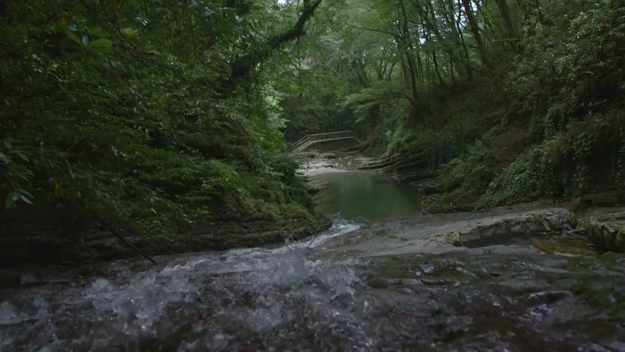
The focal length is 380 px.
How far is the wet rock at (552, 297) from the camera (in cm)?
300.8
